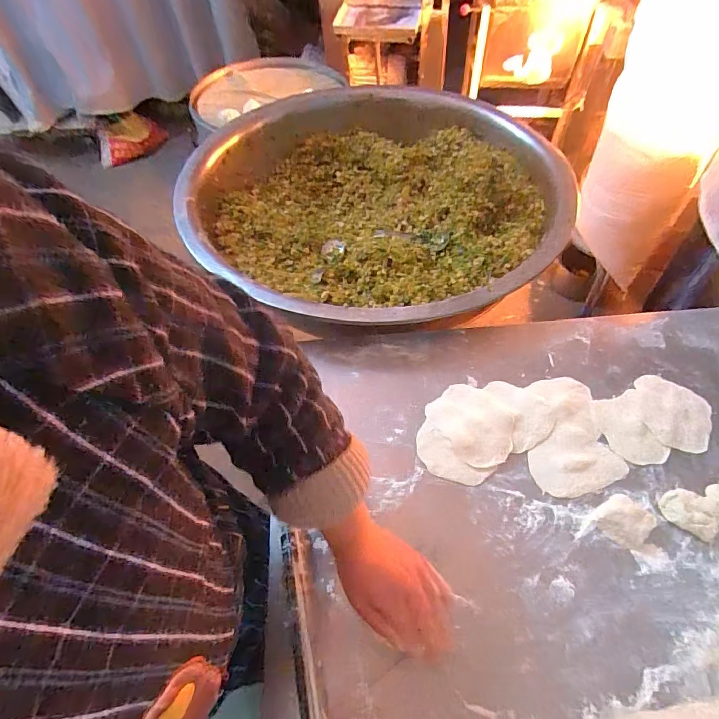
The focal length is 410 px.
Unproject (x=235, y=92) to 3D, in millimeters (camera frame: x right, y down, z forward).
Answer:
(-454, -996, 1661)

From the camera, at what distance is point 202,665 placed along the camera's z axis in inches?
8.80

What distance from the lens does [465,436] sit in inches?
20.50

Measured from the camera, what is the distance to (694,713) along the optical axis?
322mm

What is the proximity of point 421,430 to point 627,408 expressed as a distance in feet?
0.97

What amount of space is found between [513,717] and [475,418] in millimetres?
320

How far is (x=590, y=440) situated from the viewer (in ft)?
1.70

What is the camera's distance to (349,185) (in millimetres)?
1028

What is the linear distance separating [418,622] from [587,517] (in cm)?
25.5

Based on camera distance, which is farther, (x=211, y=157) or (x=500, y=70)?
(x=500, y=70)

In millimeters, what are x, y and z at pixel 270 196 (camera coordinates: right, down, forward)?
(-190, -353, 943)

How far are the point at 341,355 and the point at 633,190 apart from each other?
130.6cm

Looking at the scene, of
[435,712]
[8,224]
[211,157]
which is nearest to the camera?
[8,224]

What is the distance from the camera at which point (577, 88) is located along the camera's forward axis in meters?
1.96

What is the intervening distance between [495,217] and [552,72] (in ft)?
5.45

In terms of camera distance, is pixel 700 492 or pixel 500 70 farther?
pixel 500 70

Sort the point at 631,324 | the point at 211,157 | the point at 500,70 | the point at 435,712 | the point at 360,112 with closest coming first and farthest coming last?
the point at 435,712
the point at 631,324
the point at 211,157
the point at 360,112
the point at 500,70

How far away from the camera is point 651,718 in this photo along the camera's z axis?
0.33 m

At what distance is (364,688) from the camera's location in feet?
1.25

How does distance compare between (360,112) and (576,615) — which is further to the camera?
(360,112)

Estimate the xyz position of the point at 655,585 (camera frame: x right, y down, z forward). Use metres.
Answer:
(0.335, 0.256, 0.414)

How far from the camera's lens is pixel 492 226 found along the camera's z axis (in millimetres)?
853

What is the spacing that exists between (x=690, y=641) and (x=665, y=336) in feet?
1.40
